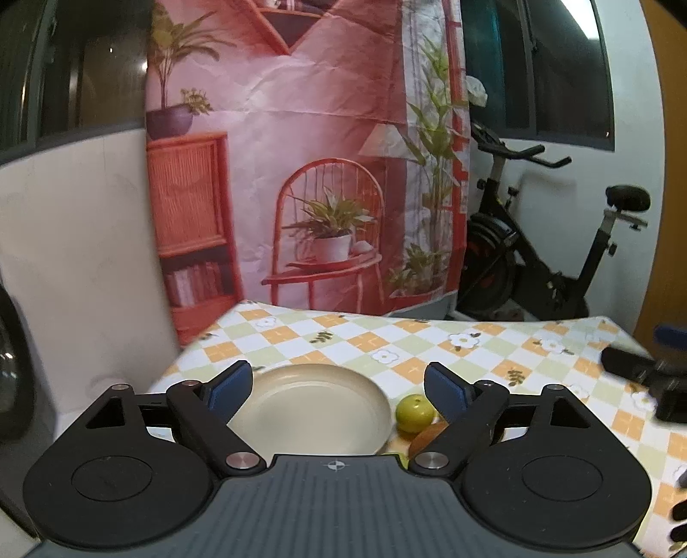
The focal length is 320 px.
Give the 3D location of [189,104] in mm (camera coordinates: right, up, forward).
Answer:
(-370, 469, 651)

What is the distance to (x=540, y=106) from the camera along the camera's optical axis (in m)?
1.269

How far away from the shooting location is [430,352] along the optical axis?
513 millimetres

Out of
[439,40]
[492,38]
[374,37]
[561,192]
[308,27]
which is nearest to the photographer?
[308,27]

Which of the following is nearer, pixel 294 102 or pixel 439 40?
pixel 294 102

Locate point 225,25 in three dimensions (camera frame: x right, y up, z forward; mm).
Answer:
(-300, 716, 609)

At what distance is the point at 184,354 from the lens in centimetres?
50.9

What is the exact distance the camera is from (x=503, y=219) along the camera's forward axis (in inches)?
51.57

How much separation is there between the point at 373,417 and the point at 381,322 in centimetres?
26.7

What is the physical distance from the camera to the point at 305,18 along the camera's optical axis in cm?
70.8

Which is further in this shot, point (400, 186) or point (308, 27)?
point (400, 186)

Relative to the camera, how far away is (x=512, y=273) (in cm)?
132.5

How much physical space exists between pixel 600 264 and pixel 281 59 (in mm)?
1558

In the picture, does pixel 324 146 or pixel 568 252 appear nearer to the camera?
pixel 324 146

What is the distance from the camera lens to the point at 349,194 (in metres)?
1.005

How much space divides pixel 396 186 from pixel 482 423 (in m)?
1.121

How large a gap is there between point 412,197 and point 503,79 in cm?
122.1

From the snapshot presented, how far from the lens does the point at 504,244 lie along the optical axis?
4.225 feet

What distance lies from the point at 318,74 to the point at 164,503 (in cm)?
102.7

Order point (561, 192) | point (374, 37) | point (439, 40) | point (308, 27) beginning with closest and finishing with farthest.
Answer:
point (308, 27)
point (374, 37)
point (439, 40)
point (561, 192)

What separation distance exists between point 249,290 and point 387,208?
1.834ft

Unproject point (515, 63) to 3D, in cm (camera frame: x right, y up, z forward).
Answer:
(105.7, 133.7, 131.3)

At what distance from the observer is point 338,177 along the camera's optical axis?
3.163ft
